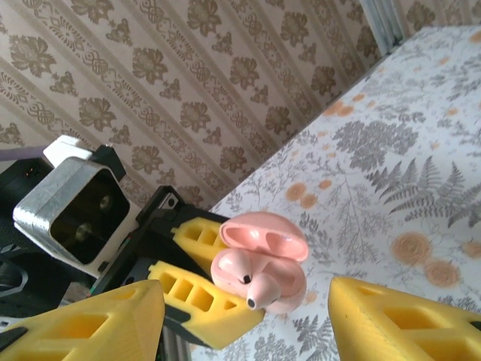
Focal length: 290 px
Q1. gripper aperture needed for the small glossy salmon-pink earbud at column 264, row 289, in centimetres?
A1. Close to 1.6 centimetres.

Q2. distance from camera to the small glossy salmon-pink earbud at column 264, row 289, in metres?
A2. I'd estimate 0.133 metres.

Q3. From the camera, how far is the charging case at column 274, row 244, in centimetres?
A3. About 14.8 centimetres.

